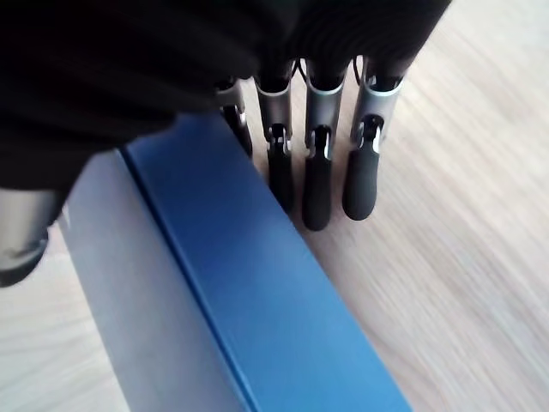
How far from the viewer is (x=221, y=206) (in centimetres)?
8.9

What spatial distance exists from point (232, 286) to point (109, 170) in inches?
2.53

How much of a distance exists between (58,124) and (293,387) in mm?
84

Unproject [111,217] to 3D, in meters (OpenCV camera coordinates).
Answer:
(-0.062, -0.001, 0.114)

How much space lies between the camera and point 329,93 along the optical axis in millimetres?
114

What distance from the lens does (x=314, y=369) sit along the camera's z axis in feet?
0.262

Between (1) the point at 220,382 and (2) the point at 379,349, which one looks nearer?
(1) the point at 220,382

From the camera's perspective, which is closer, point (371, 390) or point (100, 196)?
point (371, 390)

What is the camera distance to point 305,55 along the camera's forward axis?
73mm

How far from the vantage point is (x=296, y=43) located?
6.8cm

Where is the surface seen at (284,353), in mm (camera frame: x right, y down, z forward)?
(7, 39, 79)

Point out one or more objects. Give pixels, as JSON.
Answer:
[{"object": "blue folder", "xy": [250, 292]}]

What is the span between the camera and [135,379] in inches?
5.91

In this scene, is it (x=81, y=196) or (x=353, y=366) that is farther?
(x=81, y=196)

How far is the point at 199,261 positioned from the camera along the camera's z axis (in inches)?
3.26

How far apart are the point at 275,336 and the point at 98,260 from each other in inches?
4.40

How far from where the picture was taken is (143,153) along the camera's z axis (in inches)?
3.60

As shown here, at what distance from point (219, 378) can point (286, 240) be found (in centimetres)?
4.7
